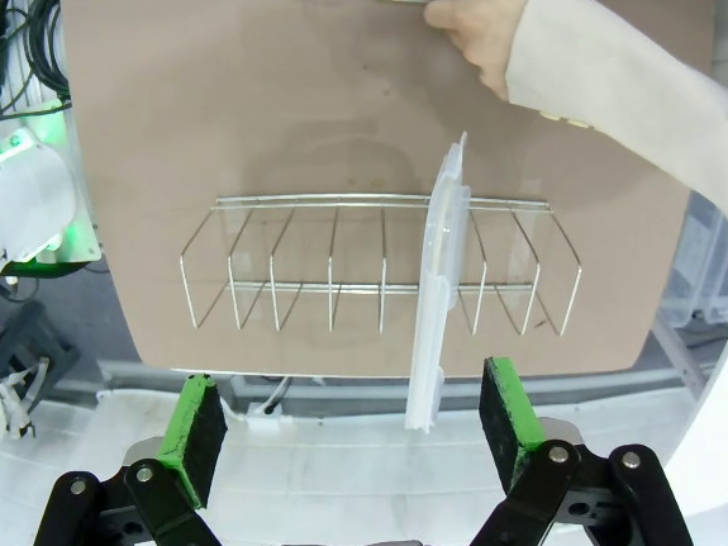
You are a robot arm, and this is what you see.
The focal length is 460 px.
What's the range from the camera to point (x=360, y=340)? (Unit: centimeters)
46.2cm
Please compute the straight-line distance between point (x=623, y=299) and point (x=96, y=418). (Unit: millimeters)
2063mm
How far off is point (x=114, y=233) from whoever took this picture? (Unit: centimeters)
42.7cm
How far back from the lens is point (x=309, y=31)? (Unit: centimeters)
33.5cm
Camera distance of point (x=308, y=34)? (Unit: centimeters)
33.6cm
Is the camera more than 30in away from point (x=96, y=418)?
yes
